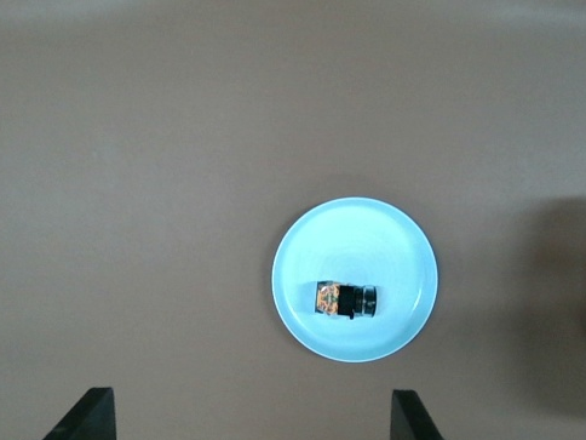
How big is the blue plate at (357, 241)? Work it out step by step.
Actual span ≈ 18.6 cm
Edge pixels: (273, 280), (437, 280)
Apparent span = 437 - 273 = 164 px
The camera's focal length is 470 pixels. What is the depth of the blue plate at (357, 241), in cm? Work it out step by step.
Depth = focal length · actual span / apparent span = 470 · 18.6 / 164 = 53.3 cm
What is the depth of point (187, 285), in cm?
55.0
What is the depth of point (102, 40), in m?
0.545
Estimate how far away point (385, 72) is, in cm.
53.9
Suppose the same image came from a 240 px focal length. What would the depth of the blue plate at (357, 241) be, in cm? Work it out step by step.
Depth = focal length · actual span / apparent span = 240 · 18.6 / 164 = 27.2 cm
